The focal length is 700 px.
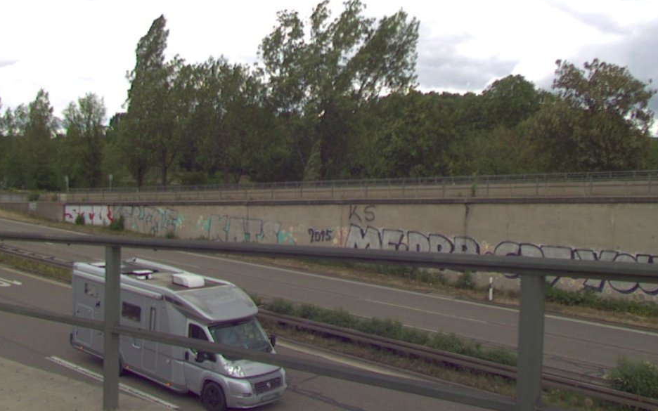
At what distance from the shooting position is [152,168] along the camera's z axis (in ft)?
253

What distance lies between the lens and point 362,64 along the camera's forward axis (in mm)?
56314

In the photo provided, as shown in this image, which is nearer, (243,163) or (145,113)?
(243,163)

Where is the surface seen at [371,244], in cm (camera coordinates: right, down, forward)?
(237, 217, 4074)

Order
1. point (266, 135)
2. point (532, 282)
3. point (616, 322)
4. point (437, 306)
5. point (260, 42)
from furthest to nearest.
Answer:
point (266, 135), point (260, 42), point (532, 282), point (437, 306), point (616, 322)

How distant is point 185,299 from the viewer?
63.4 feet

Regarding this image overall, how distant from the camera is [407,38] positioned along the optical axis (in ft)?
201

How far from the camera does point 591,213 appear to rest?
33.3 metres

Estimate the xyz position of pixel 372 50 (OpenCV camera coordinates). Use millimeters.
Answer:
(3563, -12752, 59306)

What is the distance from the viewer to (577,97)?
140 feet

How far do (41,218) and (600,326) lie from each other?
51.6 metres

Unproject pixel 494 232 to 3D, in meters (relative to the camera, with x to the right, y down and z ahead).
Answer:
(8.27, 1.31, 36.15)

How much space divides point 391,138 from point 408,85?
14.4 meters

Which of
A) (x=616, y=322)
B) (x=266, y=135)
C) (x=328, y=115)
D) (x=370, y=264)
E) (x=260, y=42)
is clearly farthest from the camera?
(x=266, y=135)

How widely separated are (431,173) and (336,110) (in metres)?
11.0

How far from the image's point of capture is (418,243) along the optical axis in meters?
38.8

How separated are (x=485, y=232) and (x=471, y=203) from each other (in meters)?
1.62

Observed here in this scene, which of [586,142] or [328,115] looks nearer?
[586,142]

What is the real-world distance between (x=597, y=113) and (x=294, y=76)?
24768mm

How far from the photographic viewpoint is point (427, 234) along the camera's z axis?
3839cm

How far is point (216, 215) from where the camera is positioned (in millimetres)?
49069

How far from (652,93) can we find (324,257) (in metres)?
21.2

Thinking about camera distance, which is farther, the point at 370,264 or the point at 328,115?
the point at 328,115
